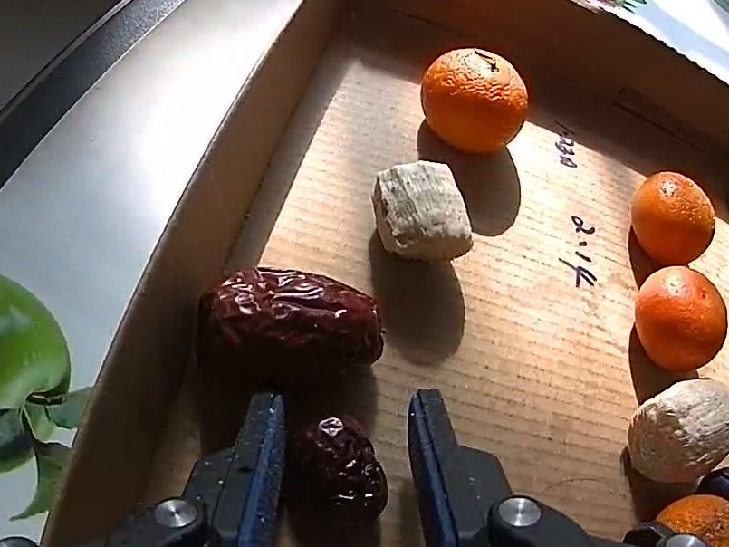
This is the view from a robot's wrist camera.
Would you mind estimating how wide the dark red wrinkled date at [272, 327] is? around 2.6 cm
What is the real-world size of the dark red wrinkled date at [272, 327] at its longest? around 4.1 cm
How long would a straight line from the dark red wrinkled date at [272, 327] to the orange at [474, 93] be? around 9.6 cm
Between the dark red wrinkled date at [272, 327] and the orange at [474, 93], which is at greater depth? the orange
